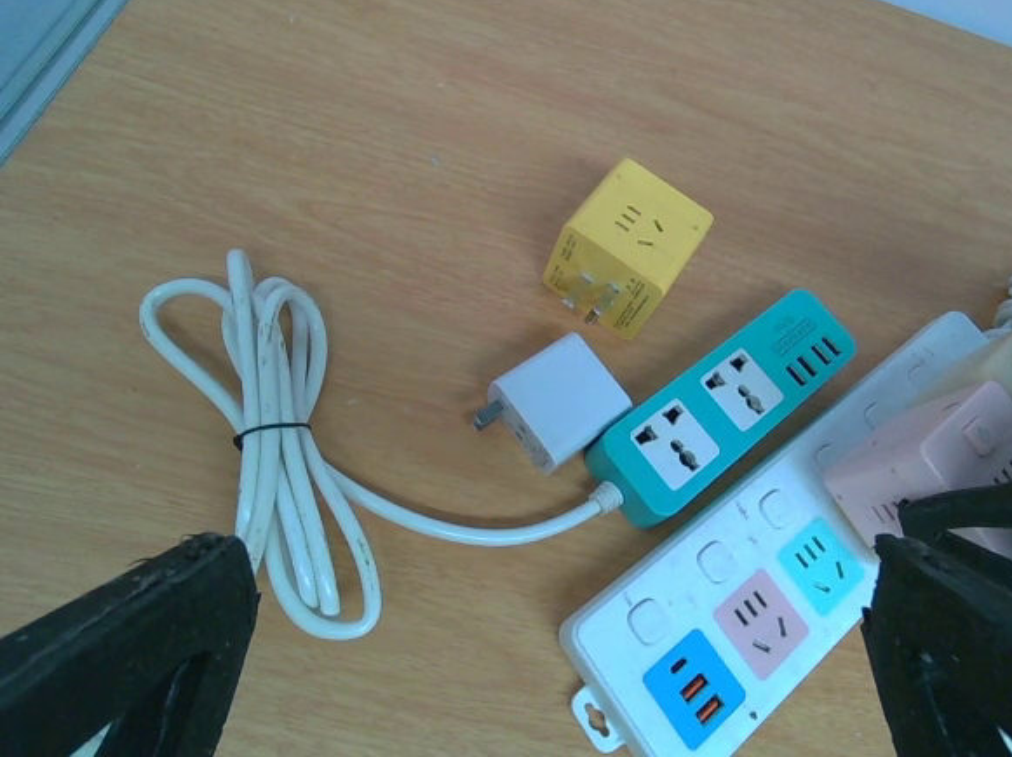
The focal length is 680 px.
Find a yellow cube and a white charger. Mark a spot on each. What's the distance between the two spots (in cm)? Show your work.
Yellow cube: at (629, 242), depth ~ 33.0 cm
White charger: at (559, 399), depth ~ 32.1 cm
Gap in the image plane ~ 8.2 cm
Depth gap = 33.0 - 32.1 = 0.9 cm
Total distance = sqrt(gap in the image plane**2 + depth gap**2) = sqrt(8.2**2 + 0.9**2) = 8.2 cm
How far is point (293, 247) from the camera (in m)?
0.355
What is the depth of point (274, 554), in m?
0.264
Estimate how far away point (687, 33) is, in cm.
50.2
